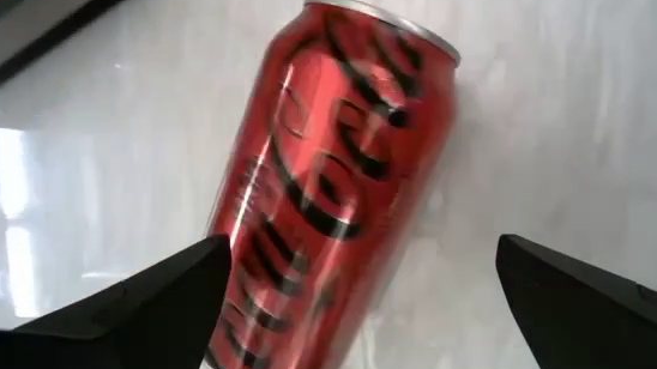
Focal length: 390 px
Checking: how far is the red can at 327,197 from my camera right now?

Close to 10.7 cm.

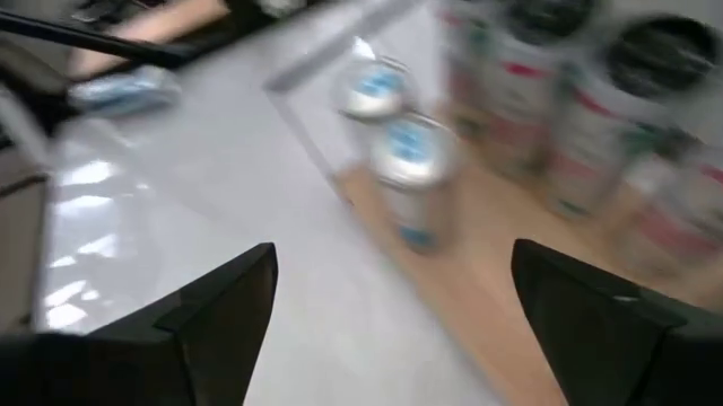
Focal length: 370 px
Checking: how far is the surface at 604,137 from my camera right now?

Close to 20.6 cm.

